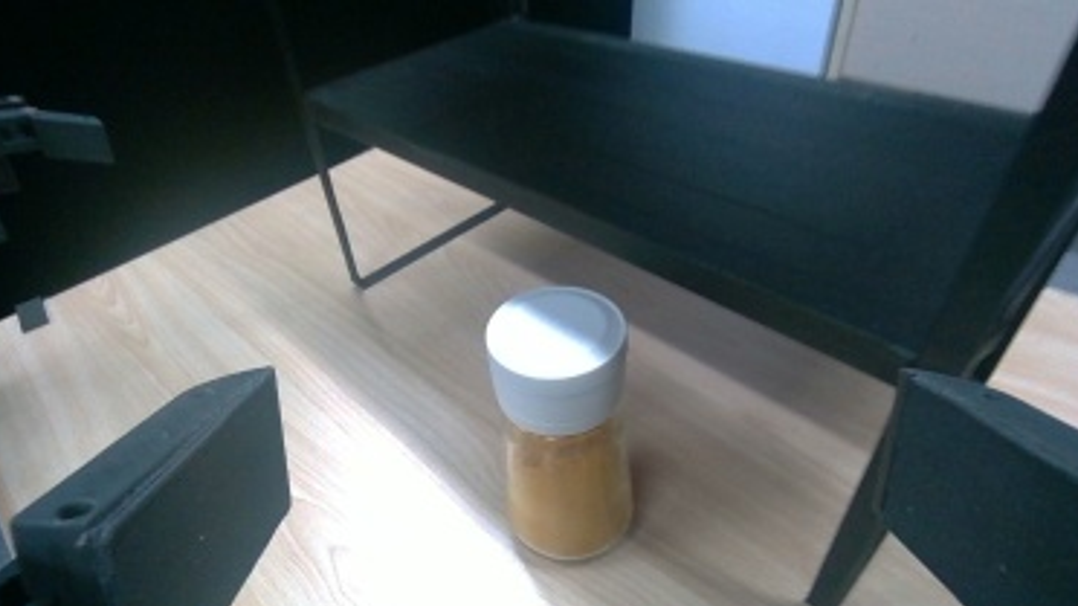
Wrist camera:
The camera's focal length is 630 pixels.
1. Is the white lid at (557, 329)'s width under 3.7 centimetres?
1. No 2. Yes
1
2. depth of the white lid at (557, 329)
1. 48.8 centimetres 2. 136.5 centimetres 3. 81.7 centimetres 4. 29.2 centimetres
4
